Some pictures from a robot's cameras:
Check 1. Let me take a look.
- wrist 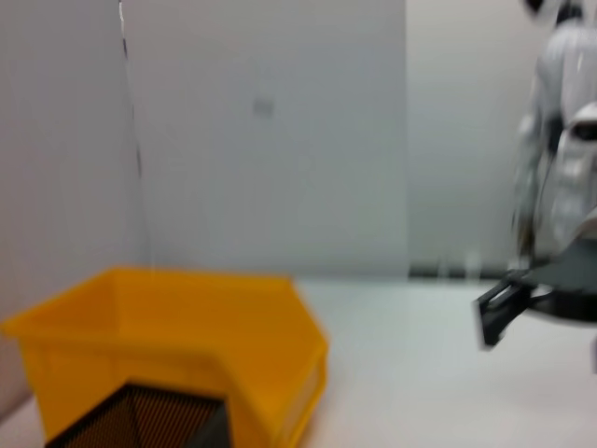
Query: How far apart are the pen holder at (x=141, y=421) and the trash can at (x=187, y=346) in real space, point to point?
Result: 0.052 metres.
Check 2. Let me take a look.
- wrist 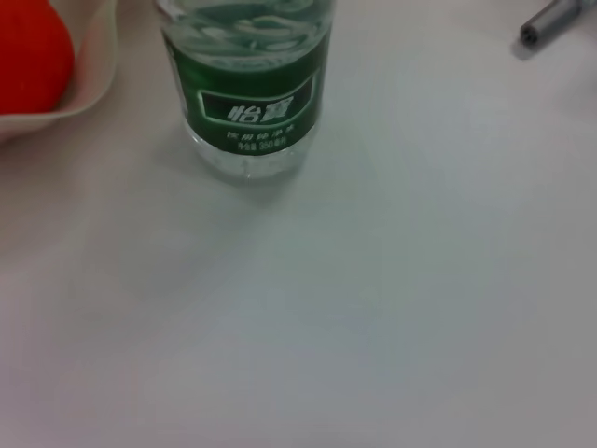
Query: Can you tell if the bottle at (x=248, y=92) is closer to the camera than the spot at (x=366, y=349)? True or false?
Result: True.
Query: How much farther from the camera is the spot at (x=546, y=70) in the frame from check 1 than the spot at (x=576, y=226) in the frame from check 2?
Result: 1.524 metres.
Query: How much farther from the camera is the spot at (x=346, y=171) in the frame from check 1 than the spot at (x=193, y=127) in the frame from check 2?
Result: 0.590 metres.
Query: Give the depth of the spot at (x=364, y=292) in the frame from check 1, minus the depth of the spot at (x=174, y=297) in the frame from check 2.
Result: 0.530 metres.
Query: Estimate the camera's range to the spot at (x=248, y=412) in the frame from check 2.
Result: 0.217 metres.
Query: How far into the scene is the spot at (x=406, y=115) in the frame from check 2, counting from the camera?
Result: 0.269 metres.
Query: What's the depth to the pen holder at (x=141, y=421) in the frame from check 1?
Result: 0.355 metres.
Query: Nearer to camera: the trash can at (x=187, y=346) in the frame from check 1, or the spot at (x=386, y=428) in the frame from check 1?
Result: The trash can at (x=187, y=346) in the frame from check 1.
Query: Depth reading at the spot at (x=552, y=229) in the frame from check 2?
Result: 0.248 metres.
